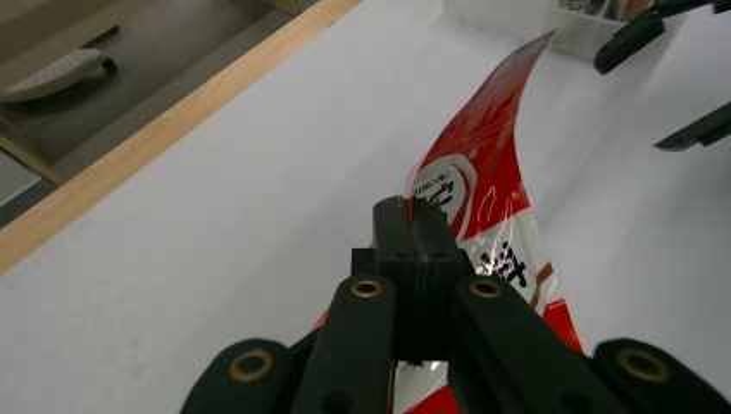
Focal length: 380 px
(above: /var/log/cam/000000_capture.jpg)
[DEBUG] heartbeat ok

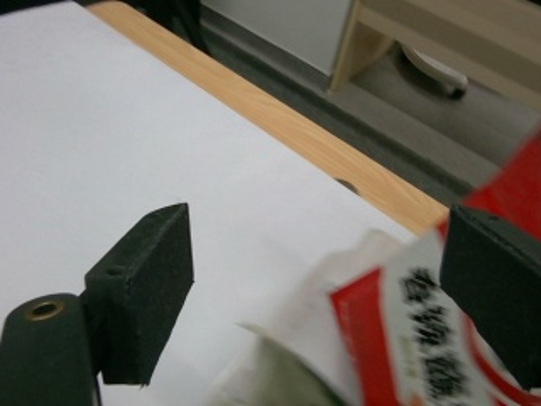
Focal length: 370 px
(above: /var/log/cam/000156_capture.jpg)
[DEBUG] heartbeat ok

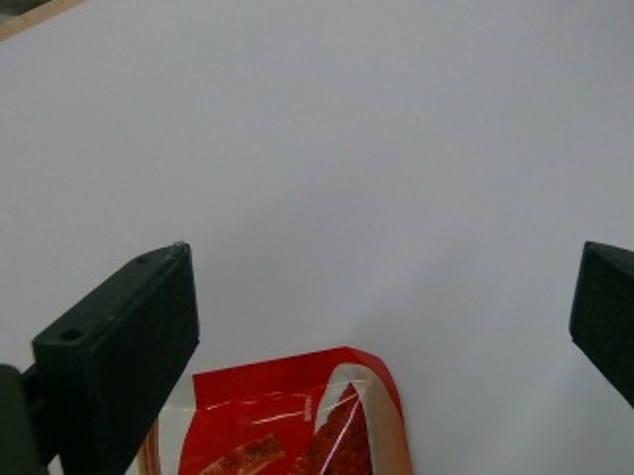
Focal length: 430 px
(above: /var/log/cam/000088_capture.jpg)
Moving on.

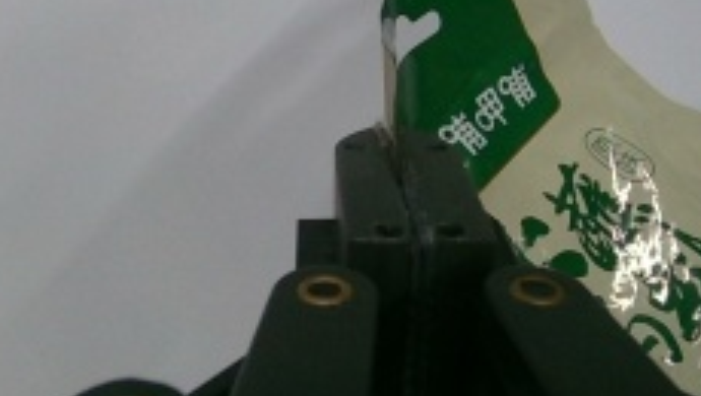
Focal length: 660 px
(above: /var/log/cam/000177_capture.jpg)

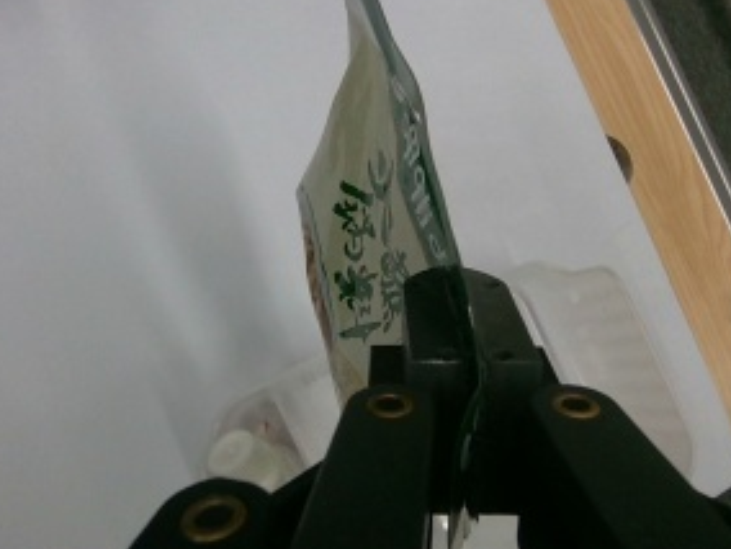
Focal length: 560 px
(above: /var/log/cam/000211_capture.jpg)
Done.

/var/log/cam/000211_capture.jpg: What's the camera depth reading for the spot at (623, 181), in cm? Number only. 40.7
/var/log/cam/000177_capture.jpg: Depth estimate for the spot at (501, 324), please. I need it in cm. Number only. 7.1
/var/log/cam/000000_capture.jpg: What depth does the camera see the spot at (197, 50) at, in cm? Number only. 158.0
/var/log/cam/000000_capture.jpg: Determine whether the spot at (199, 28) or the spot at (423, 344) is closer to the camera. spot at (423, 344)
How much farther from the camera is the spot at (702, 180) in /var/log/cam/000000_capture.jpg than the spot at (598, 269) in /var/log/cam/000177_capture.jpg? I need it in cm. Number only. 15.0
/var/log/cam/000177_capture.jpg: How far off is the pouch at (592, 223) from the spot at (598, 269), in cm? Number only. 1.2
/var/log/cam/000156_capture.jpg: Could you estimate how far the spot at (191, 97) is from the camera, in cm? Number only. 49.2
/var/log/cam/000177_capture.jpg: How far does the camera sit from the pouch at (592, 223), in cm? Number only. 15.6
